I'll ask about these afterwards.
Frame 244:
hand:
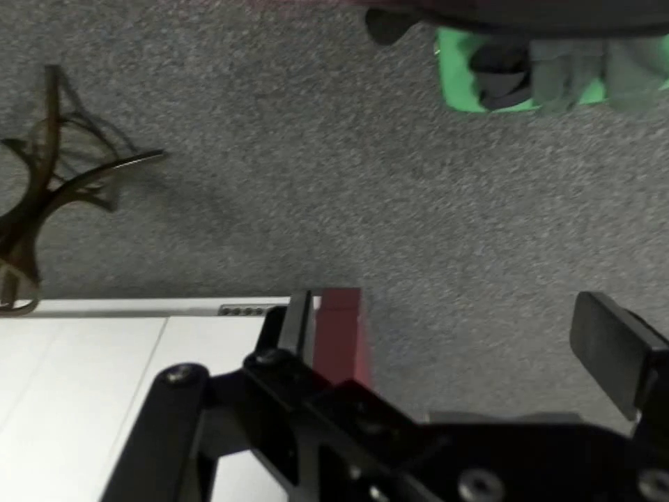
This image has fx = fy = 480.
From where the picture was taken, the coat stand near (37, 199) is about 1.3 m away.
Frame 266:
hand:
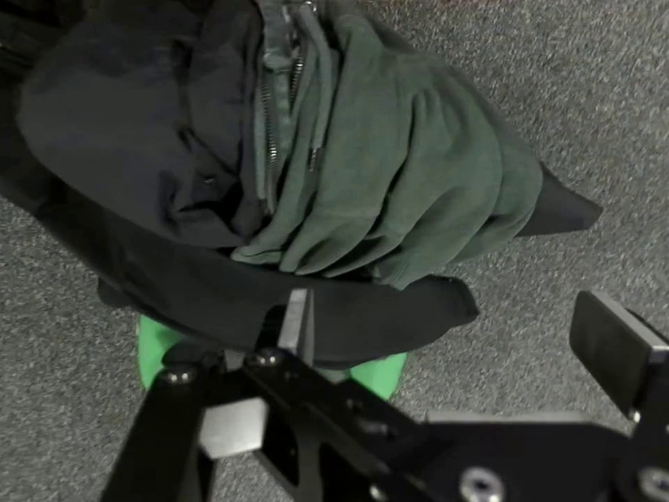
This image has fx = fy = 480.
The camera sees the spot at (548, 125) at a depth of 1.2 m.
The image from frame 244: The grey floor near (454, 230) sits 1.7 m from the camera.
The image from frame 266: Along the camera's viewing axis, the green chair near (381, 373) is 0.8 m out.
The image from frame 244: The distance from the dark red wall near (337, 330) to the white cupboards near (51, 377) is 1.1 m.
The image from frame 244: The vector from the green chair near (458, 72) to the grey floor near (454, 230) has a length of 0.9 m.
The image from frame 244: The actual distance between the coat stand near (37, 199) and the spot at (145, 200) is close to 0.4 m.
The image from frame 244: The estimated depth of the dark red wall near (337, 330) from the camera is 1.8 m.
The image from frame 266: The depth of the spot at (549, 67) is 1.2 m.
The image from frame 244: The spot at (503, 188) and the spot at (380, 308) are 0.8 m apart.
